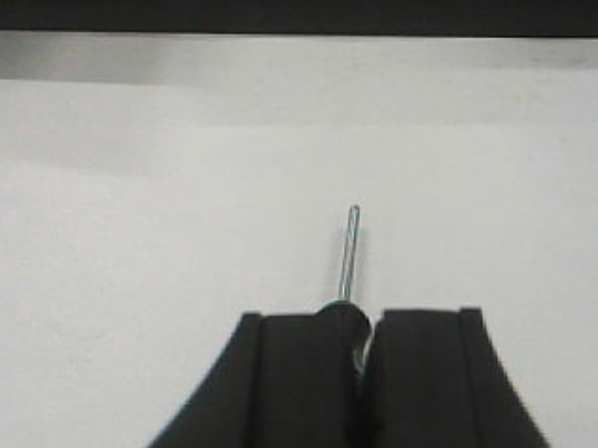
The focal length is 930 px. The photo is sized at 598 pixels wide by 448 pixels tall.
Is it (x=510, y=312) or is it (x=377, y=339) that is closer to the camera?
(x=377, y=339)

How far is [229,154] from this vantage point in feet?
1.904

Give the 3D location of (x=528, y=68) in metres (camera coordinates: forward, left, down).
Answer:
(0.688, -0.173, -0.117)

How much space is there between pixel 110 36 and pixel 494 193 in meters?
0.353

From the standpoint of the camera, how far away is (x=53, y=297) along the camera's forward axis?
46.4 cm

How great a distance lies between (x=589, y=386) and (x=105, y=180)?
296 millimetres

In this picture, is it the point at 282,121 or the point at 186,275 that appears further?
the point at 282,121

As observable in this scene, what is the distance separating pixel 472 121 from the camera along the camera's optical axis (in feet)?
2.025

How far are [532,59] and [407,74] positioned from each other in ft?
0.340

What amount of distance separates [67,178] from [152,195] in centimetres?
5.5

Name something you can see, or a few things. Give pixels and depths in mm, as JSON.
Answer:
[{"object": "screwdriver", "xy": [351, 246], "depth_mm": 491}, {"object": "white table", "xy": [59, 218], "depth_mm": 521}]

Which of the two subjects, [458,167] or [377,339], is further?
[458,167]

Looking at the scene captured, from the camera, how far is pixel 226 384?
0.332 feet

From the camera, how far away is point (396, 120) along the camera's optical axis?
0.620 m

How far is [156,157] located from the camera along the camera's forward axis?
0.578 meters

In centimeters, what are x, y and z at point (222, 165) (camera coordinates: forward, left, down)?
(56.9, 4.6, -3.6)

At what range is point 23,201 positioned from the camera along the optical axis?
21.13 inches

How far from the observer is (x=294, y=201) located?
0.535m
